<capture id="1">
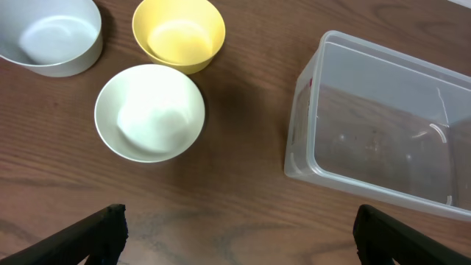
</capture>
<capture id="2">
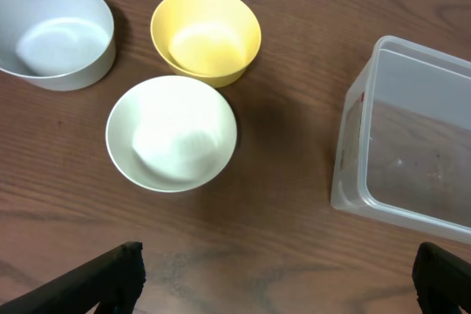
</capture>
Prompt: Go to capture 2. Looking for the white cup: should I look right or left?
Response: left

